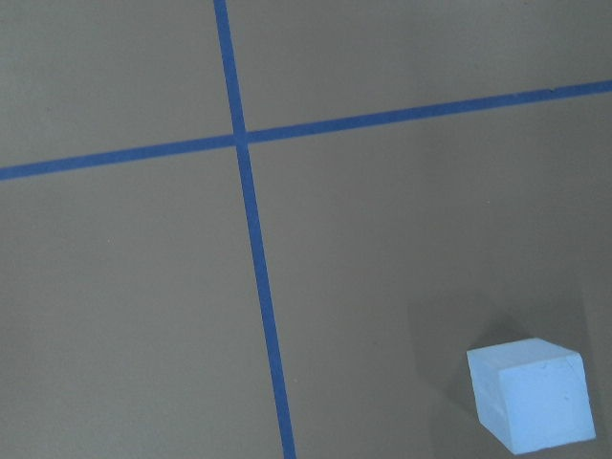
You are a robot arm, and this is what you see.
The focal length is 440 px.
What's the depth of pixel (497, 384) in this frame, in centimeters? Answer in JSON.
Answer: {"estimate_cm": 31.9}
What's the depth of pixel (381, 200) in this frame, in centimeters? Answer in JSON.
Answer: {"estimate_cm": 37.3}
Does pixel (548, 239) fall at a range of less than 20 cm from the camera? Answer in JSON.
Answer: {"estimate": false}
